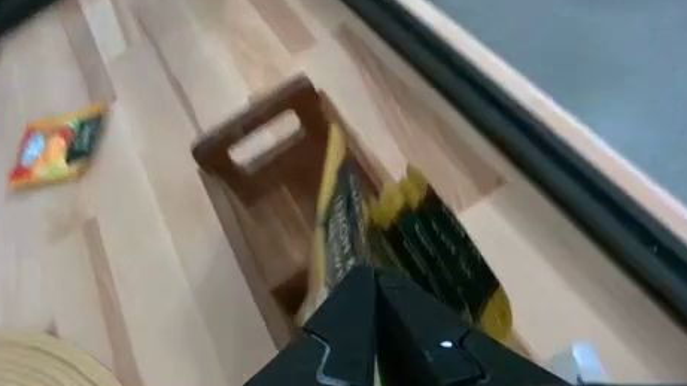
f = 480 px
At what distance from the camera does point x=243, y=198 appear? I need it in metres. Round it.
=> ~0.28 m
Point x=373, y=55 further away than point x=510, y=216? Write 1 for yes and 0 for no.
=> 1
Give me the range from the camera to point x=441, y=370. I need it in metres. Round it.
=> ~0.06 m
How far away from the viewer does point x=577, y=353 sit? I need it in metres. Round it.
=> ~0.21 m
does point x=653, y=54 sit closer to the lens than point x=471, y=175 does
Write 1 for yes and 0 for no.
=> 0
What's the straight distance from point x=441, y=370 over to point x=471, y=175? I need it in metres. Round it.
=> ~0.22 m
